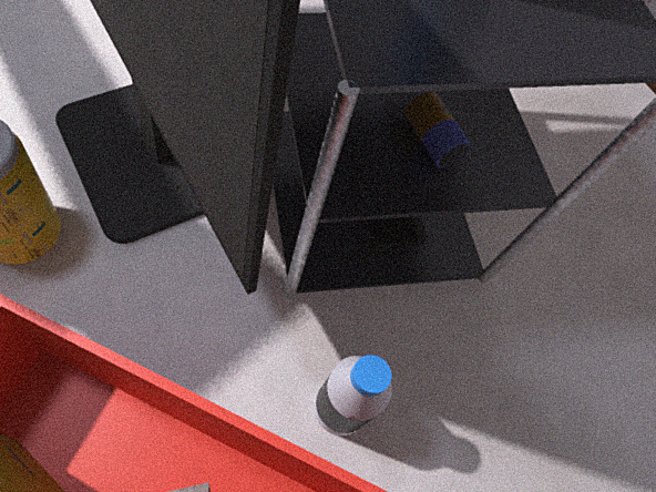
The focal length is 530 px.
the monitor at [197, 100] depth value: 33.5 centimeters
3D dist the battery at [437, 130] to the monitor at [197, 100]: 23.1 centimeters
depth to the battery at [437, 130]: 48.3 centimeters
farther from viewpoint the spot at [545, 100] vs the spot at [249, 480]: the spot at [545, 100]
